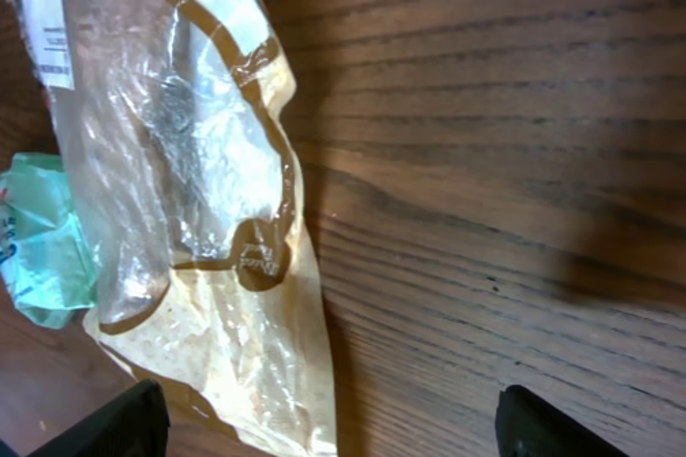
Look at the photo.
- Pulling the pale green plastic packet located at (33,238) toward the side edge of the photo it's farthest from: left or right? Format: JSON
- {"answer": "right"}
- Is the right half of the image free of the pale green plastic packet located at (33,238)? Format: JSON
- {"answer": "yes"}
